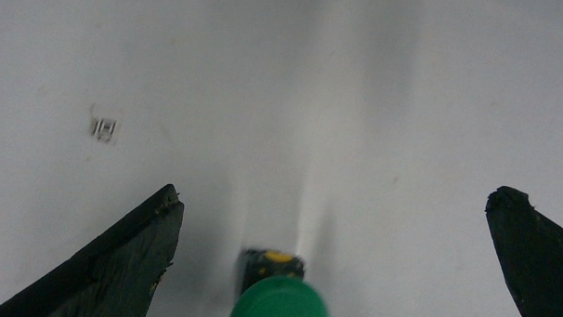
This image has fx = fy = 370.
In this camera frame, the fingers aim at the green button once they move down.
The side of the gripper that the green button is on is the left.
